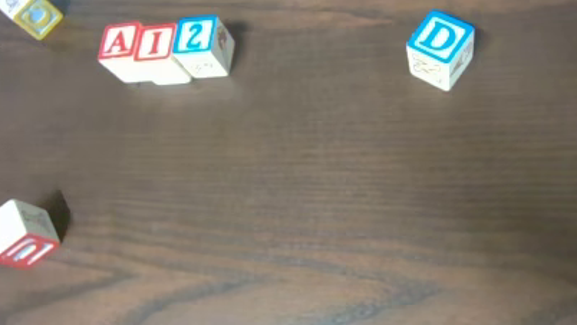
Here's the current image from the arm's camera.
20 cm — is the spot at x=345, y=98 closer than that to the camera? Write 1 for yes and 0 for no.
0
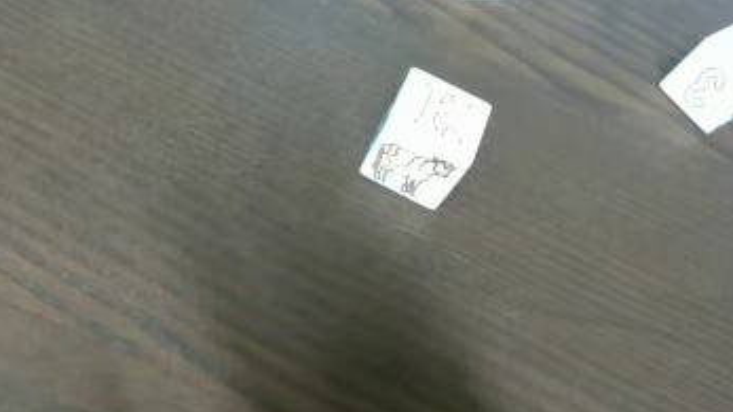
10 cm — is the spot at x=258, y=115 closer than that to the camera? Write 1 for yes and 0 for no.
0
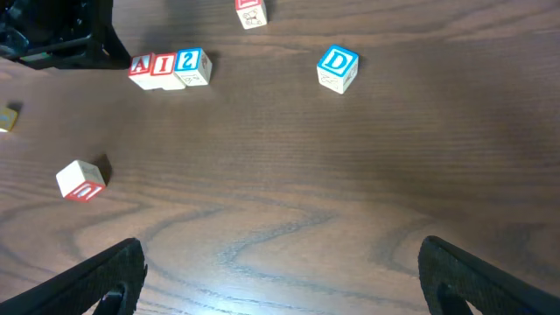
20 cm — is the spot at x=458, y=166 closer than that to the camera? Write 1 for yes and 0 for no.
0
